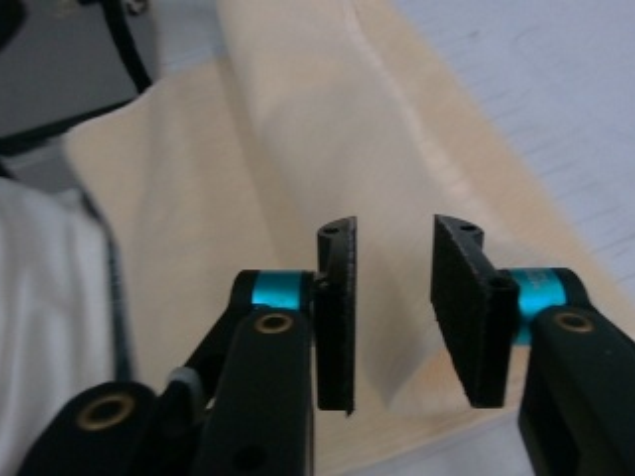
Along the camera's viewing axis, the surface at (505, 290) is 7.4 cm out.
In this photo, of the surface at (127, 280) and the surface at (100, 187), the more distant one is the surface at (100, 187).
Out of the surface at (437, 256) and the surface at (475, 215), closest to the camera is the surface at (437, 256).
The distance between the lens and the surface at (126, 129) is 36.2 cm.
A string stretched from the surface at (127, 280) to the surface at (524, 326) would measure 24.4 cm.
The z-distance from the camera to the surface at (524, 326) is 7.6 cm.
